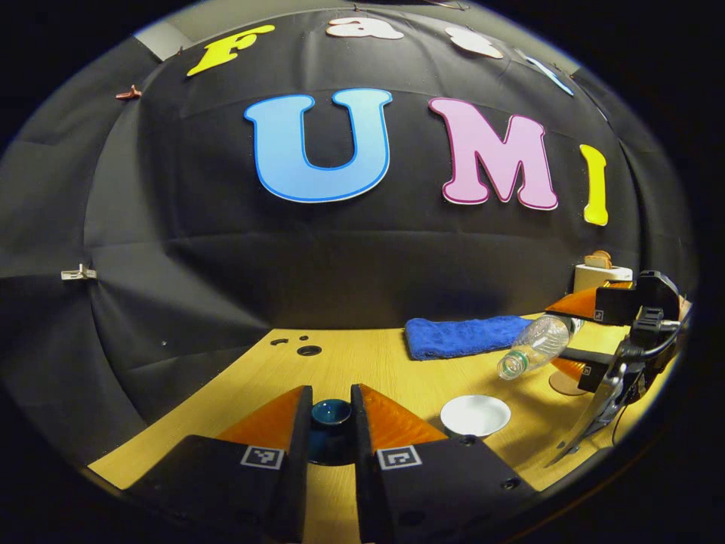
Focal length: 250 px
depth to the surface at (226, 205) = 48.5 cm.
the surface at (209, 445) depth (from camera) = 5.4 cm.
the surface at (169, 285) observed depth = 51.0 cm.
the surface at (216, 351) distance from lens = 59.4 cm.
